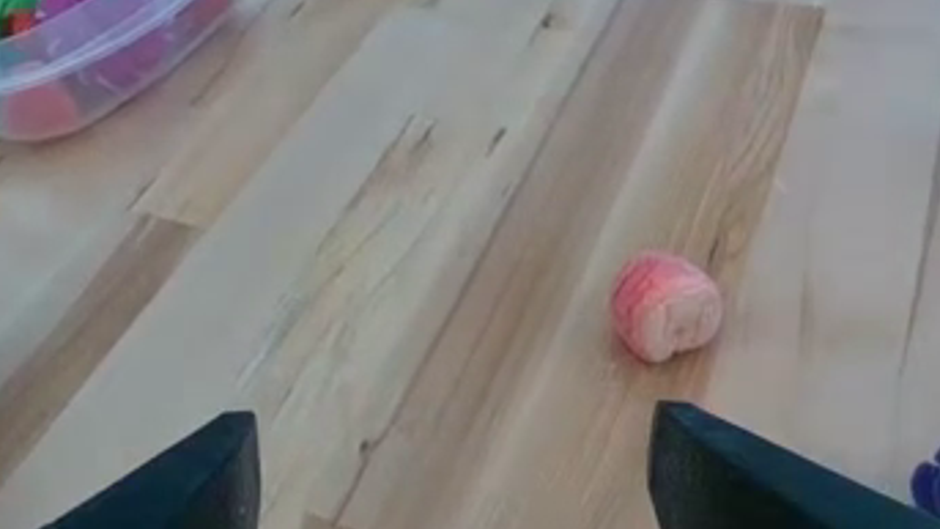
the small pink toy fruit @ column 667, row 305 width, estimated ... 2.9 cm
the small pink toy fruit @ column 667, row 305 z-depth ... 23.0 cm
